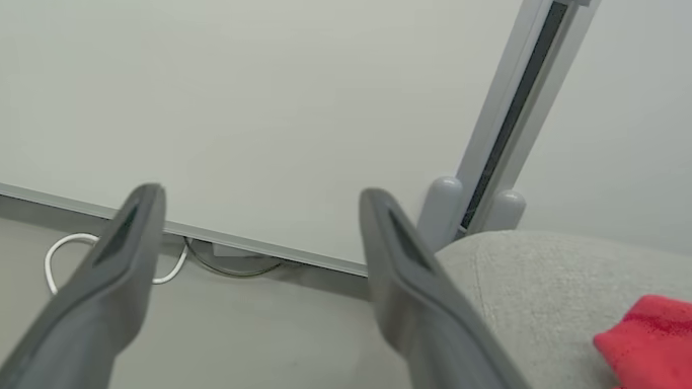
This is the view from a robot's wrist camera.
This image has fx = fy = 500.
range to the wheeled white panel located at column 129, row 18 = 55.2 centimetres
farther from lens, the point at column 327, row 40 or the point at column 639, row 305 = the point at column 327, row 40
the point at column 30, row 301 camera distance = 60.3 centimetres
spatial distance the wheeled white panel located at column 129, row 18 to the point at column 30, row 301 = 39.0 centimetres
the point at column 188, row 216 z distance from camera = 68.9 centimetres
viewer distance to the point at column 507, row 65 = 57.9 centimetres
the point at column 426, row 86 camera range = 59.2 centimetres
